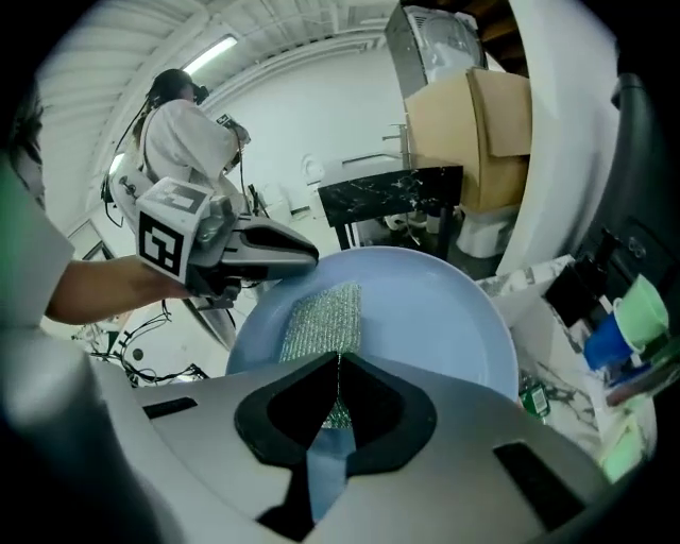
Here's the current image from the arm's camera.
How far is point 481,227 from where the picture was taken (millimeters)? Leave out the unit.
694

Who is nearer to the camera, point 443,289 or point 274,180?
point 443,289

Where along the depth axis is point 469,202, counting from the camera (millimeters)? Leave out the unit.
472

